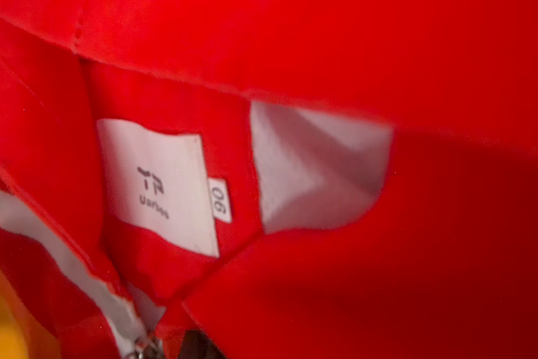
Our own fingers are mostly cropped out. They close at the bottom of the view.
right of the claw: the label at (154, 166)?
no
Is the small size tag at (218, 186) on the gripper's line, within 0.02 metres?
no
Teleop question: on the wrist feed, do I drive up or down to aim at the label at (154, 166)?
up
